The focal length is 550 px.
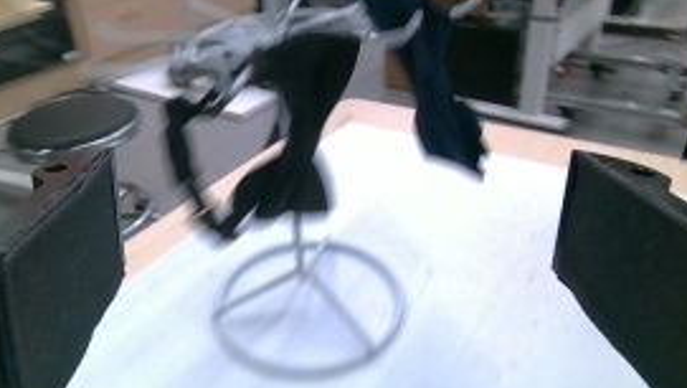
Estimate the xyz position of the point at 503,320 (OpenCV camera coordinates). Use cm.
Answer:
(10.7, 8.6, 39.6)

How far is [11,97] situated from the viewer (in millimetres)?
2353

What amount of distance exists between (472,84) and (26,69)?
1997 mm

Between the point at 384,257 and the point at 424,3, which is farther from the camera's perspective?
the point at 384,257

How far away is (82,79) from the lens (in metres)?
2.617

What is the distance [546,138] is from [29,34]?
2471mm

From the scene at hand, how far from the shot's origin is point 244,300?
412 mm

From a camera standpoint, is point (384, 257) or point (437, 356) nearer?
point (437, 356)

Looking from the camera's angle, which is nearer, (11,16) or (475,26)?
(11,16)

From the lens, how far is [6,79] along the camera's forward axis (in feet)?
7.598

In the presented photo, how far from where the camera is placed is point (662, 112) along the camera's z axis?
195.8cm

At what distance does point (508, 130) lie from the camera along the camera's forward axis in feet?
2.206

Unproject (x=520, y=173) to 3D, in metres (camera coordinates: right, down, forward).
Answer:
(0.171, -0.021, 0.558)

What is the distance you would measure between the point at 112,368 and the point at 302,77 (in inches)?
9.40

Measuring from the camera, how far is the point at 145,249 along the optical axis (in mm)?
496

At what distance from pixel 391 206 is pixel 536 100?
1.745 metres

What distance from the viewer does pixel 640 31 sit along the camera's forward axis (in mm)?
2910

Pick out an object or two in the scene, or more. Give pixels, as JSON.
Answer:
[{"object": "cloths", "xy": [292, 120]}]
